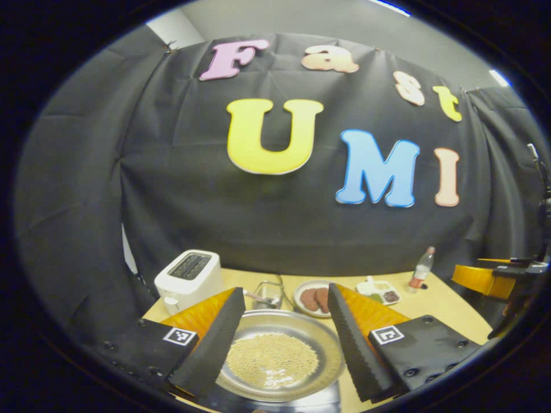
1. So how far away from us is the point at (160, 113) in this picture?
65.9 centimetres
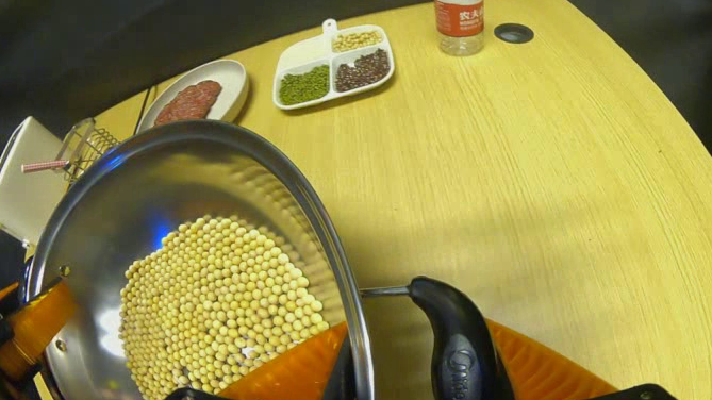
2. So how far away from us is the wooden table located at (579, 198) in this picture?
24.6 centimetres
